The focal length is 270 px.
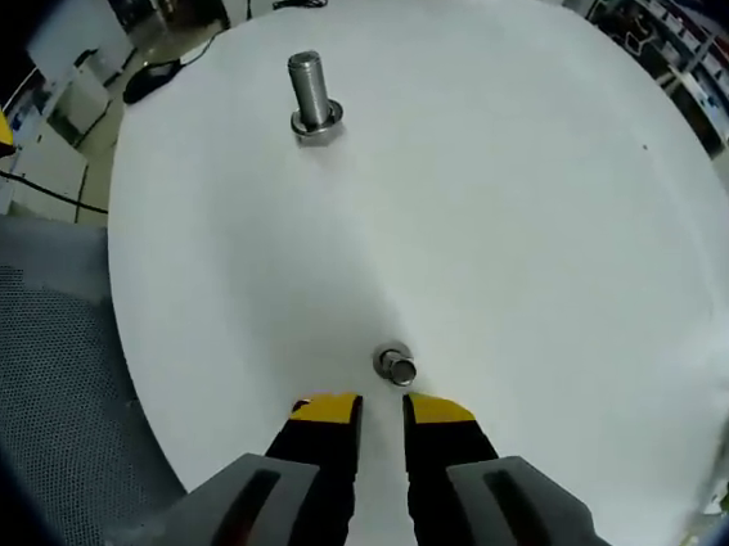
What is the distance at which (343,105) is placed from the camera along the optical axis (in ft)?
0.607

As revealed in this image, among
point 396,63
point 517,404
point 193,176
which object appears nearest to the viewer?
point 517,404

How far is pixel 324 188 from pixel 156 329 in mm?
155

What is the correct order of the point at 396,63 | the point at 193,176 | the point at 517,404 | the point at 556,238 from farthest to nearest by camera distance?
the point at 396,63 > the point at 193,176 > the point at 556,238 > the point at 517,404

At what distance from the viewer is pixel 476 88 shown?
18.9 cm

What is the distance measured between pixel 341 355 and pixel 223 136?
19.7 cm

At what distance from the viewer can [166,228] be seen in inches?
6.55

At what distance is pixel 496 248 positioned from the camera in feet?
0.496

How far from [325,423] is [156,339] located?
149mm

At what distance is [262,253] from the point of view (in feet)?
0.514

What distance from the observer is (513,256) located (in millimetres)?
150

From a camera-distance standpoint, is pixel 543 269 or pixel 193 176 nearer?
pixel 543 269

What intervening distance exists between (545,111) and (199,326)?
339mm

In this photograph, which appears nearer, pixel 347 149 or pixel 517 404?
pixel 517 404

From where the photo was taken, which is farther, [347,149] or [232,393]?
[347,149]

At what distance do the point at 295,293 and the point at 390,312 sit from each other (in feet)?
0.178

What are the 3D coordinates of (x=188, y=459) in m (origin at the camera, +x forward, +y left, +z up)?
(0.124, 0.123, -0.128)

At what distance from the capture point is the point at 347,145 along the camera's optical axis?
17.4 cm

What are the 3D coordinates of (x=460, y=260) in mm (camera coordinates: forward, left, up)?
(151, -56, 8)

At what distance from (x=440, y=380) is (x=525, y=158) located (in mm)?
171

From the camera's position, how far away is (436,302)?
145mm

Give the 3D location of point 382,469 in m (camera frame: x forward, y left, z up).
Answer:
(0.123, -0.009, -0.110)

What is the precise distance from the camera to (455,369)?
13.6cm
